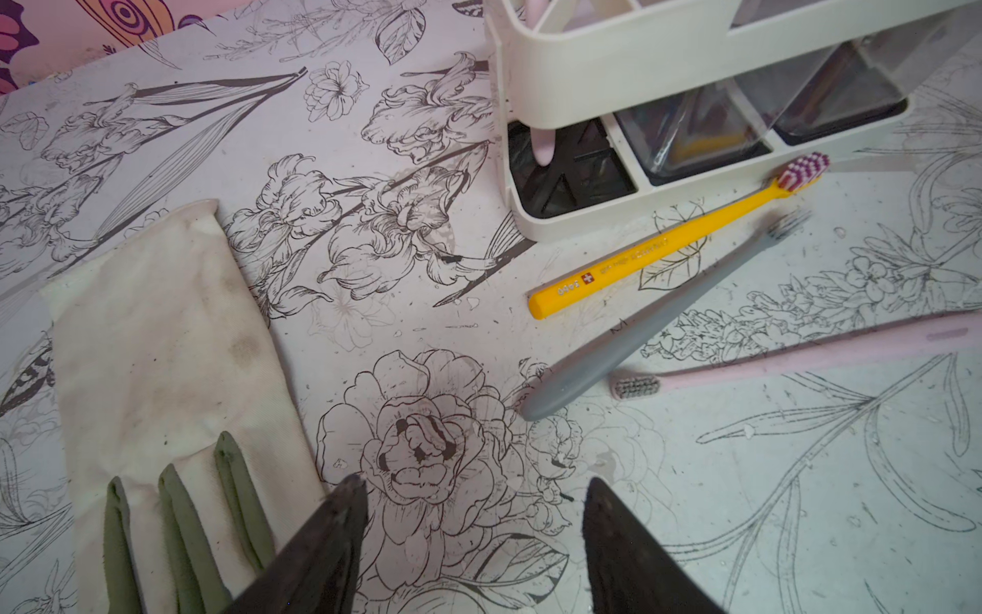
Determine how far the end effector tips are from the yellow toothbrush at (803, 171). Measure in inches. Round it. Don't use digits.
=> nine inches
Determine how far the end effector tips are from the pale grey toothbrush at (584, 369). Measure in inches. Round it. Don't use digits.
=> four inches
